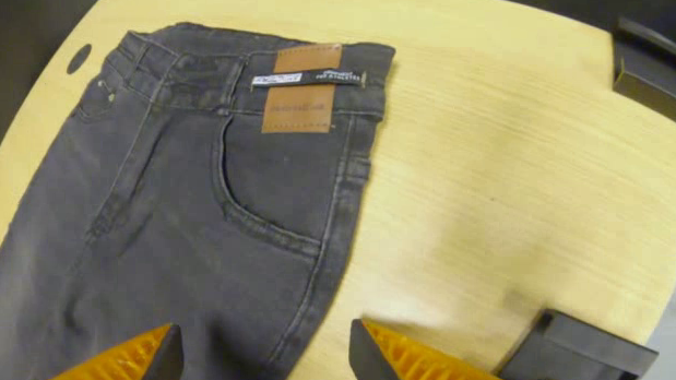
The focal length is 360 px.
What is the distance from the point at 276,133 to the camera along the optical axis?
0.614 feet

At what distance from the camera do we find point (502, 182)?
15.2 centimetres

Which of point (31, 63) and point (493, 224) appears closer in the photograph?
point (493, 224)

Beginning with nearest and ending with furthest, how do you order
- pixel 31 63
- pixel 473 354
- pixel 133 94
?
1. pixel 473 354
2. pixel 133 94
3. pixel 31 63

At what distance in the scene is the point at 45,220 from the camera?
239mm

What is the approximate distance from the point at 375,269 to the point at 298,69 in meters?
0.131

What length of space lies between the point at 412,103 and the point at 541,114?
71 millimetres

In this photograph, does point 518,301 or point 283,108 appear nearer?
point 518,301

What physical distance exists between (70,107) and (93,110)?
4.03 inches

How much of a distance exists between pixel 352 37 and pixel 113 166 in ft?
0.666

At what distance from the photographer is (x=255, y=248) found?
16.9cm

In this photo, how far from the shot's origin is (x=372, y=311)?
15.0cm

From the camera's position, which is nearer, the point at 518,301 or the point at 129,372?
the point at 129,372

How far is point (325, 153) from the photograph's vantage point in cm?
17.7

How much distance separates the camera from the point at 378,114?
175mm

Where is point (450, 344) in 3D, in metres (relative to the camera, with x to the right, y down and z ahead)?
(0.053, 0.075, 0.135)

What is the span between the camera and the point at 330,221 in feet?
0.545

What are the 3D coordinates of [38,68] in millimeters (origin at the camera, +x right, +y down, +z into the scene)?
(-499, -247, 400)

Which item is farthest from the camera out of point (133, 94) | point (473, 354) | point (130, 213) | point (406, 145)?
point (133, 94)

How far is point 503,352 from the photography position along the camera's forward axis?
0.126 m

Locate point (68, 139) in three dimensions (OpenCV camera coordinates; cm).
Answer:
(-26.4, -5.9, 26.7)

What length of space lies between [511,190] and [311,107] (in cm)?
11.3

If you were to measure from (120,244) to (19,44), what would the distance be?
0.503 meters
